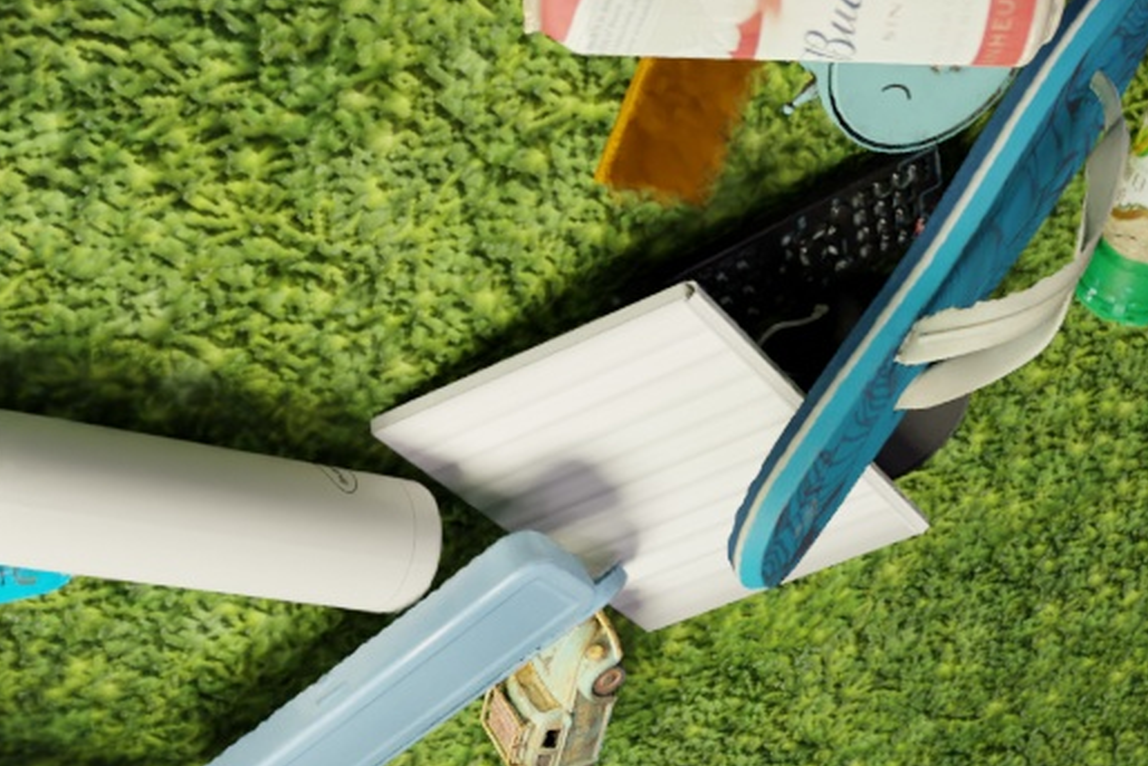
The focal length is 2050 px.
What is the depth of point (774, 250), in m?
0.80
